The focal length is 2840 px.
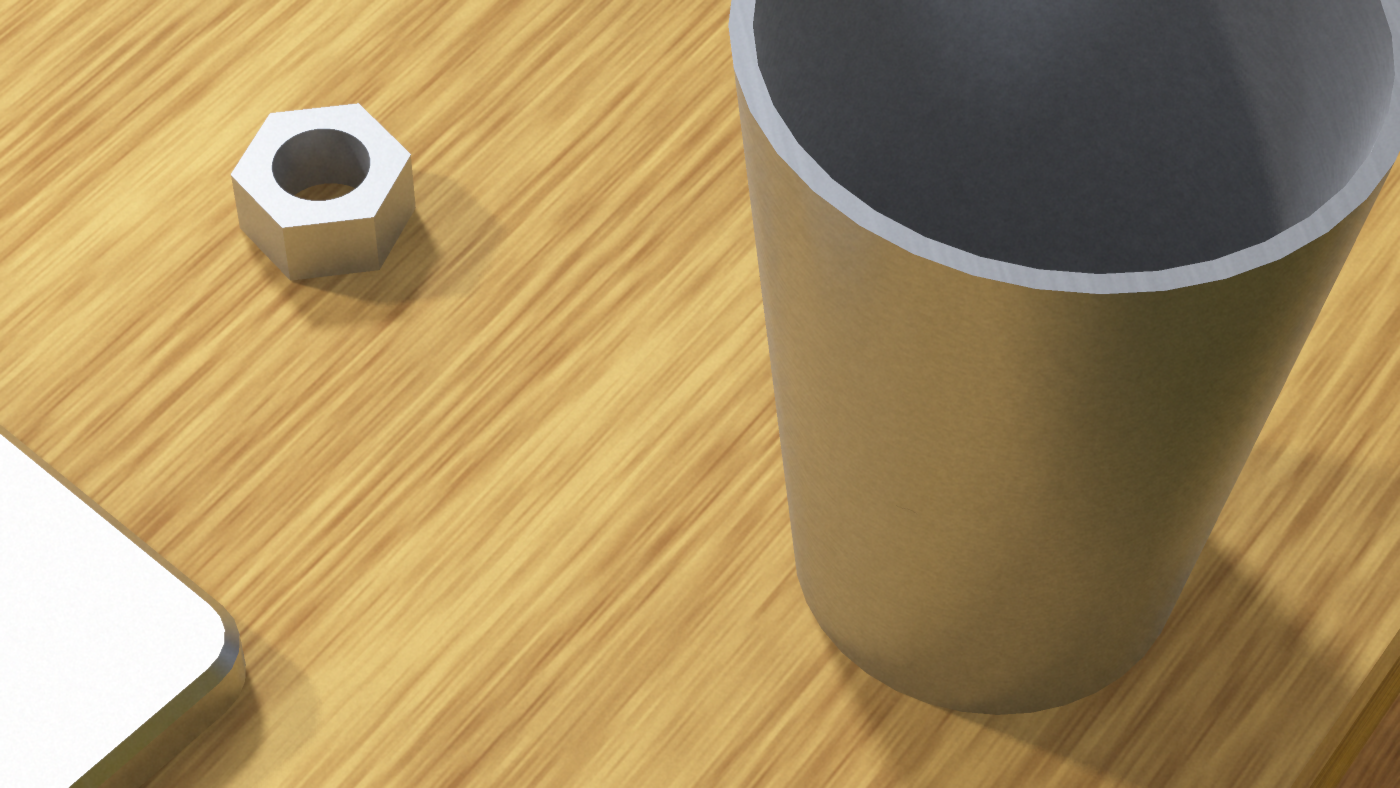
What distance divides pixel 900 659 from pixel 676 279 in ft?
0.29

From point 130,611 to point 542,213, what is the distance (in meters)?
0.11

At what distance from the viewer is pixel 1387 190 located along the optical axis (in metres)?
0.49

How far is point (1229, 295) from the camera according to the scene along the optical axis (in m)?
0.33

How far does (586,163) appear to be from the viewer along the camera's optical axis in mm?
487

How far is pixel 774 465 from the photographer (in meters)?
0.45

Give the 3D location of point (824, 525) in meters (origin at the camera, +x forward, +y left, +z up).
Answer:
(0.400, -0.018, -0.019)

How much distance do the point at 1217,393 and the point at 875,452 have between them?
4.6cm

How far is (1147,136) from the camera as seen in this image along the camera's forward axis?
406 millimetres

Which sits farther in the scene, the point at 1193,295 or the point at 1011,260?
the point at 1011,260

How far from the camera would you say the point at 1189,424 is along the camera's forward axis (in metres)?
0.35

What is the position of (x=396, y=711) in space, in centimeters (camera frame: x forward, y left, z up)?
(41.9, 4.5, -4.7)

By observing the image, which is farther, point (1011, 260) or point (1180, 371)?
point (1011, 260)

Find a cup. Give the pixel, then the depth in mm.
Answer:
(1023, 398), 344 mm

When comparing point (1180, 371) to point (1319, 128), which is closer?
point (1180, 371)

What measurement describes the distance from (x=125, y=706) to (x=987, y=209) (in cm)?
14.5

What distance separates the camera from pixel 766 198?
35.1 centimetres

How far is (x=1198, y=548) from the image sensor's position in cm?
40.3
